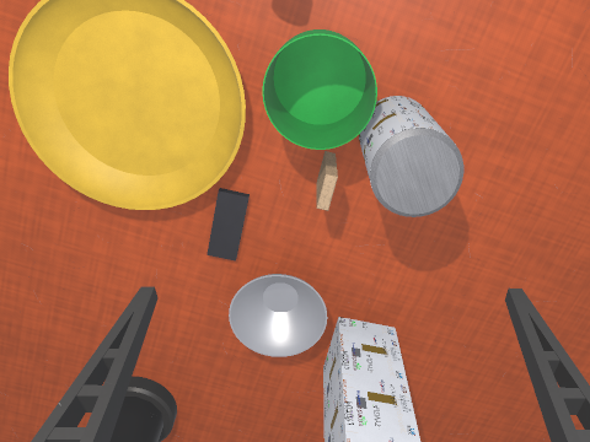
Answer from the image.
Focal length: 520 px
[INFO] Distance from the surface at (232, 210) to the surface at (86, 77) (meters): 0.168 m
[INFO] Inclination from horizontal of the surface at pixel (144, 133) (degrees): 0 deg
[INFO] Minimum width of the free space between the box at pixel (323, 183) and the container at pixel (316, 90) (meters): 0.022 m
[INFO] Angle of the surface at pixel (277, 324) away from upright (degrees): 45 deg
